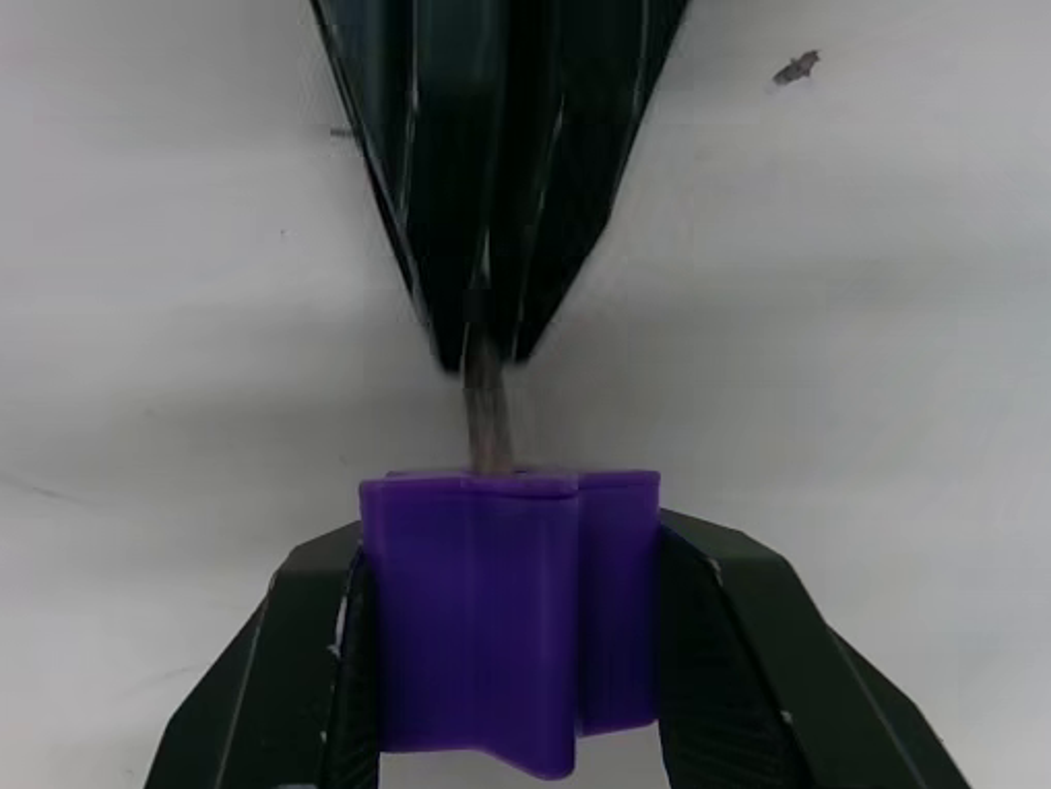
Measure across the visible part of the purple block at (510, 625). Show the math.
Real size ~ 2.9 cm
Edges: (510, 478), (510, 761)
Size in the image = 761 - 478 = 283 px
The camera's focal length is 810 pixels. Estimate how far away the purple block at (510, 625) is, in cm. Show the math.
Distance = focal length * real size / size in the image = 810 * 2.9 / 283 = 8.3 cm
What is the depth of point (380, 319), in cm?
10.2
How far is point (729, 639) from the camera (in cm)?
6.8
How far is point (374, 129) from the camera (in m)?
0.077
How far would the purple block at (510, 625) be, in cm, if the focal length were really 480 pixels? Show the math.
Distance = focal length * real size / size in the image = 480 * 2.9 / 283 = 4.9 cm
